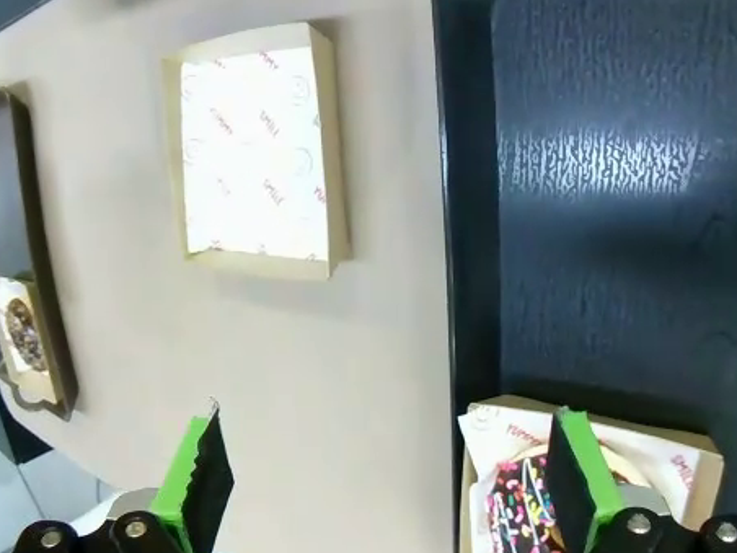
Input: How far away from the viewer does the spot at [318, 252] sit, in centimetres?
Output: That's 35.3 centimetres.
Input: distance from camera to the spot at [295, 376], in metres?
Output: Roughly 0.403 metres.
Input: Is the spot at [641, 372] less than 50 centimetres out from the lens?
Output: Yes.
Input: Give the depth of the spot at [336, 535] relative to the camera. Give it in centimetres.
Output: Maybe 43.3 centimetres.
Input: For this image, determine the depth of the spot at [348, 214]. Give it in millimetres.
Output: The camera is 343 millimetres from the spot at [348, 214].
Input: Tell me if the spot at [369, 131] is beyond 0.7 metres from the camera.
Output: No.
